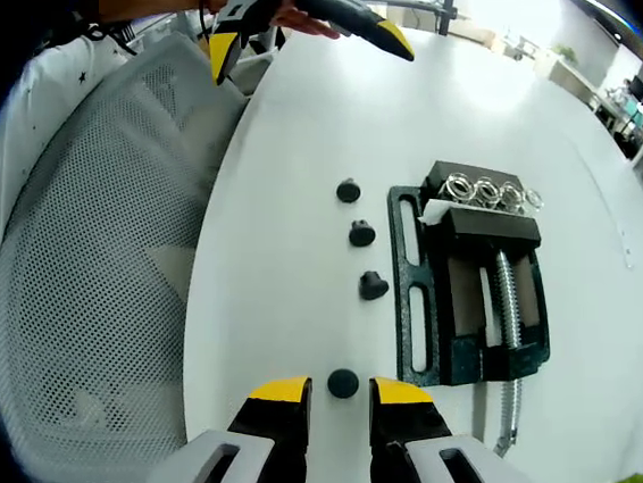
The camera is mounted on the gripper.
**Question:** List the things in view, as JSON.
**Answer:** ["white table", "black vise", "metal rings", "small dark stopper-like pieces", "grey mesh basket", "yellow-tipped grippers"]

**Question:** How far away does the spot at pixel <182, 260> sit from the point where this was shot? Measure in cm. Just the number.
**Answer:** 20.7

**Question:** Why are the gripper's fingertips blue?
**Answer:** They aren't blue; the gripper's fingertips are yellow.

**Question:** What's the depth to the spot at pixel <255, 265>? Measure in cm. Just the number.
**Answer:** 17.5

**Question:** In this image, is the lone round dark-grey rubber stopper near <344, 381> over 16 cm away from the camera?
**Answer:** No.

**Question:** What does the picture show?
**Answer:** A gripper with yellow-tipped fingers is over a white table holding small dark stopper-like pieces and a black vise with metal rings in it, while a second gripper is visible at the top and a grey mesh basket is on the left.

